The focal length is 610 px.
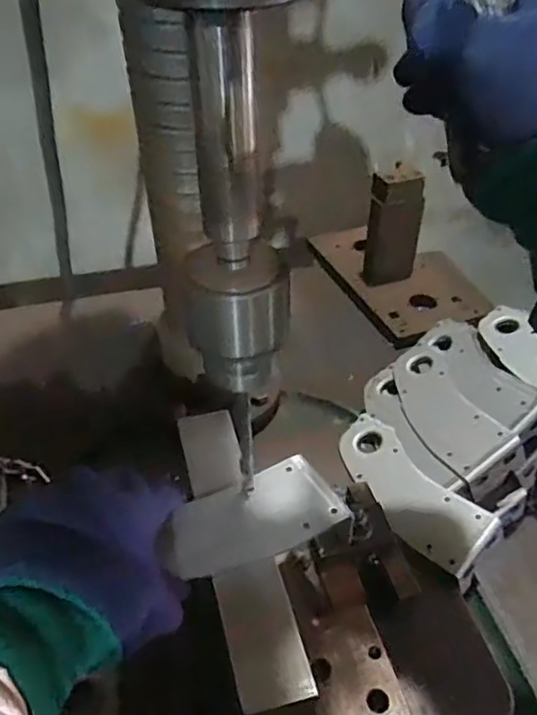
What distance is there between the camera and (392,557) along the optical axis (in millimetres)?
454

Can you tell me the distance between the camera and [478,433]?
0.53 metres

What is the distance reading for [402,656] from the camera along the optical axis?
0.43 m

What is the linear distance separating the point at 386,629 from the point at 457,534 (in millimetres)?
97

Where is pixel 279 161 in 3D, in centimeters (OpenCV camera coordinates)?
(2.5, -39.6, 126.7)

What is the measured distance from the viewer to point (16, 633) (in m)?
0.27

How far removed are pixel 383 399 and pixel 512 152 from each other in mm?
367

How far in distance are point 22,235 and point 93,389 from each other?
2.181ft

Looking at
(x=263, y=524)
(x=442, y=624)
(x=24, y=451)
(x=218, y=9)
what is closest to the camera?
(x=218, y=9)

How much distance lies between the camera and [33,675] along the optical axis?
25.9cm

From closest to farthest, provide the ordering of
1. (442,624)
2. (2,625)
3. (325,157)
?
(2,625)
(442,624)
(325,157)

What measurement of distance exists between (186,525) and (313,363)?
0.47m

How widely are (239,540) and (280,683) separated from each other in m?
0.09

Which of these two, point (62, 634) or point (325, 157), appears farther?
point (325, 157)

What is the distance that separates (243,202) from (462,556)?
34.5 cm

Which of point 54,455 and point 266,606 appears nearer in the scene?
point 266,606

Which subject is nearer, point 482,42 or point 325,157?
point 482,42

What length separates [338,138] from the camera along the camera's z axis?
4.010ft

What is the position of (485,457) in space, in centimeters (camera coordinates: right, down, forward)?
(19.0, 8.8, 51.8)

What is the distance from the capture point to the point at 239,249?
27.8cm

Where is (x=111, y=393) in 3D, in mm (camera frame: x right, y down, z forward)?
(-199, 47, 774)

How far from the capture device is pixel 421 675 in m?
0.42

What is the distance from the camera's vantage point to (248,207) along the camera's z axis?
0.27m
